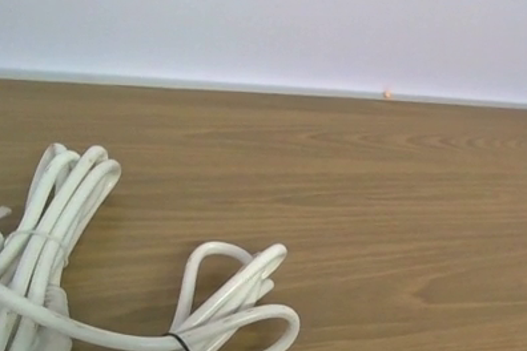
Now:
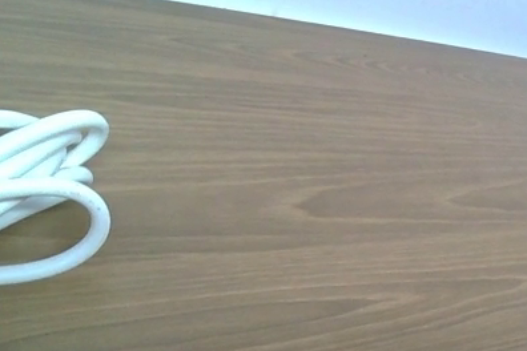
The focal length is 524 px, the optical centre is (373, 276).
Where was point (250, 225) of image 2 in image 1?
[382, 314]
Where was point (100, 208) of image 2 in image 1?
[293, 321]
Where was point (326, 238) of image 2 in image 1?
[438, 323]
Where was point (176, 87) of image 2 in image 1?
[319, 185]
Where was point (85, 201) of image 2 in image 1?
[285, 319]
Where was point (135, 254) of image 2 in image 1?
[305, 343]
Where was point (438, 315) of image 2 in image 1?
out of view
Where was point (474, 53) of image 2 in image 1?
out of view
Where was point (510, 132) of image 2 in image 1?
out of view
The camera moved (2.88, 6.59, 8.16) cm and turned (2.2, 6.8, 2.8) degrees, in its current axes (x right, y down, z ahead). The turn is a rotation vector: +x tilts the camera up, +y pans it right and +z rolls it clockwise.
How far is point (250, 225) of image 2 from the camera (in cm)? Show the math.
Match in image 1: (382, 314)
Lens distortion: small
Without the rotation = (382, 314) rotated by (-2.2, -6.8, -2.8) degrees = (322, 336)
Parallax in y = 336 - 225 = 111 px
Pixels from centre = 336 - 276 = 60 px
Depth = (focal length · move down - pixels from centre · move ahead) / parallax = (524 · 6.59 - 60 · 8.16) / 111 = (3453.16 - 489.6) / 111 = 2963.56 / 111 = 26.7 cm
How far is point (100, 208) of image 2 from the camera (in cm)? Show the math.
Match in image 1: (293, 321)
Lens distortion: small
Without the rotation = (293, 321) rotated by (-2.2, -6.8, -2.8) degrees = (230, 348)
Parallax in y = 348 - 208 = 140 px
Pixels from centre = 348 - 276 = 72 px
Depth = (focal length · move down - pixels from centre · move ahead) / parallax = (524 · 6.59 - 72 · 8.16) / 140 = (3453.16 - 587.52) / 140 = 2865.64 / 140 = 20.5 cm
